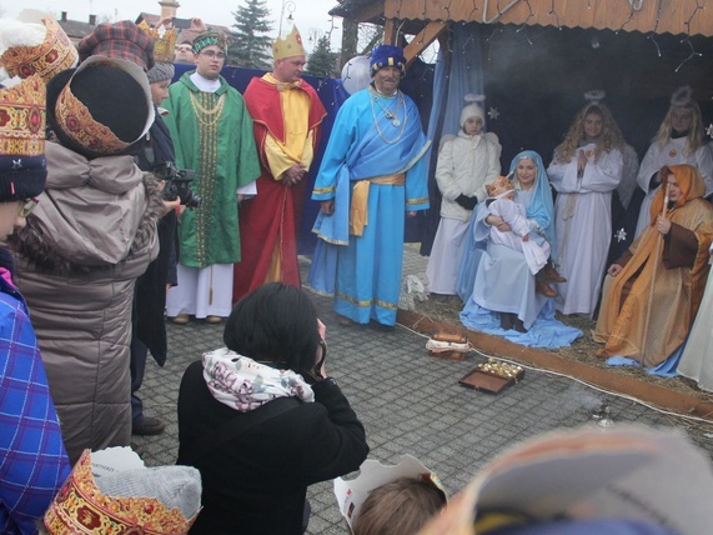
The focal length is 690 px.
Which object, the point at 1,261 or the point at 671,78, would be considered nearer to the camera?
the point at 1,261

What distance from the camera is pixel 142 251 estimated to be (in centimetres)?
242

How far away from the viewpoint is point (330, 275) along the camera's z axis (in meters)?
6.31

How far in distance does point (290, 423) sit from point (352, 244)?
14.4 feet

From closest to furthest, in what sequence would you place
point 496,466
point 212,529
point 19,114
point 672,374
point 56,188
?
1. point 496,466
2. point 19,114
3. point 212,529
4. point 56,188
5. point 672,374

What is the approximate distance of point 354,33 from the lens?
951 centimetres

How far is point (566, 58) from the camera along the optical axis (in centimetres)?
693

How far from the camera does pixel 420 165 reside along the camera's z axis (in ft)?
20.4

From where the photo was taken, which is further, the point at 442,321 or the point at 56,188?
the point at 442,321

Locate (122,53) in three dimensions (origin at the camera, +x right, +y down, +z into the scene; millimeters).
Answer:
(-1142, -1049, 3449)

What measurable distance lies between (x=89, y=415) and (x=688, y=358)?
14.8ft

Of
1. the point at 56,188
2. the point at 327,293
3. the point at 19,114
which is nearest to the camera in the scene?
the point at 19,114

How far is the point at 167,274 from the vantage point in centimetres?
372

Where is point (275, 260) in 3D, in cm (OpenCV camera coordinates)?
(-75, -6, 643)

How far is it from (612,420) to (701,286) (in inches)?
63.2

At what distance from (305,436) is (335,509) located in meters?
1.65

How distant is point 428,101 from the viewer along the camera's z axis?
6963mm

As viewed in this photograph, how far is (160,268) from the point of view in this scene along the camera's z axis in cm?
320

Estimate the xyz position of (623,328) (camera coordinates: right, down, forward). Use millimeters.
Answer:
(2225, 504, 5613)

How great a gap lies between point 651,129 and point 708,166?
99 centimetres

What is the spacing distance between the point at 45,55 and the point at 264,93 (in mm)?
3374

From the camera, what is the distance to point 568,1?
16.5 feet
